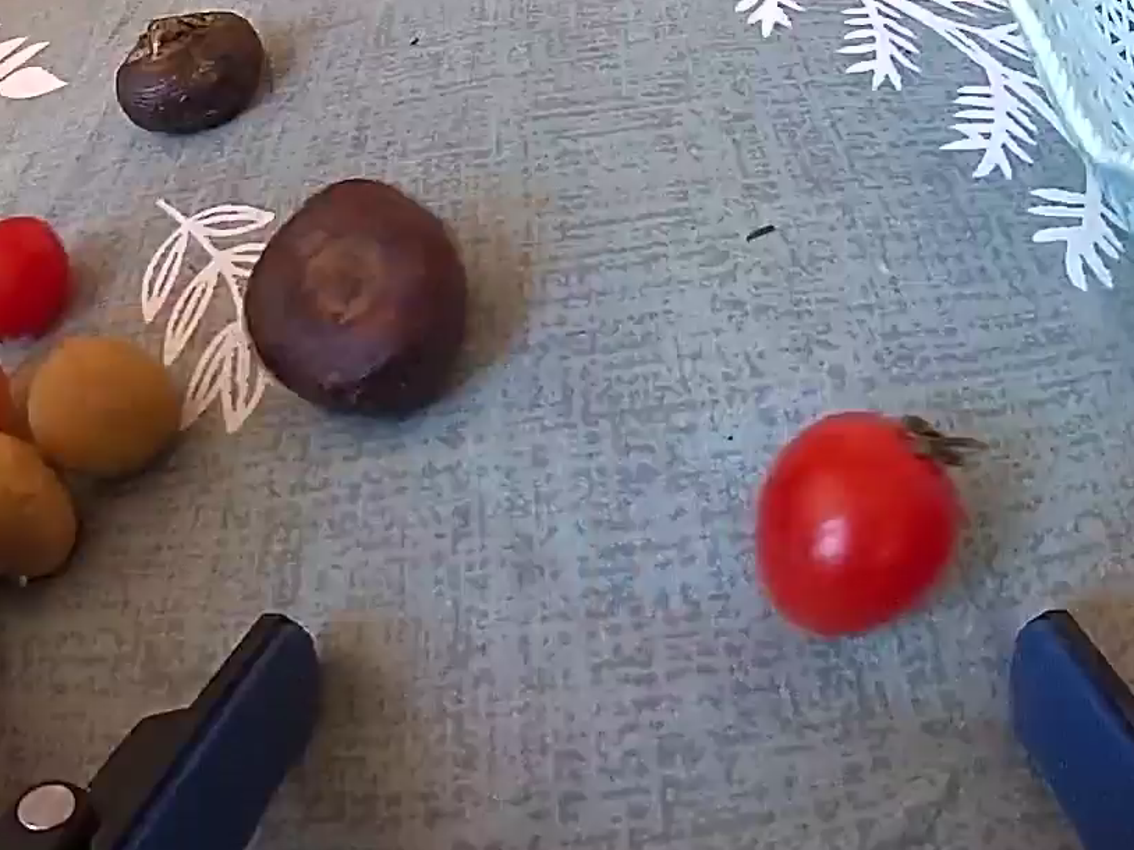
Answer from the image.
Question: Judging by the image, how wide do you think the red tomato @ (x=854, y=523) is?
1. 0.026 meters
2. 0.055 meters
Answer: 1

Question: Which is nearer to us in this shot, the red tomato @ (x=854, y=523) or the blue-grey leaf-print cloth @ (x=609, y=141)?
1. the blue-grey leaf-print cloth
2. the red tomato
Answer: 2

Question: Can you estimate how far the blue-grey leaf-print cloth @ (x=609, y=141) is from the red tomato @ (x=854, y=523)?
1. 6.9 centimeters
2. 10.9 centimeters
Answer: 2

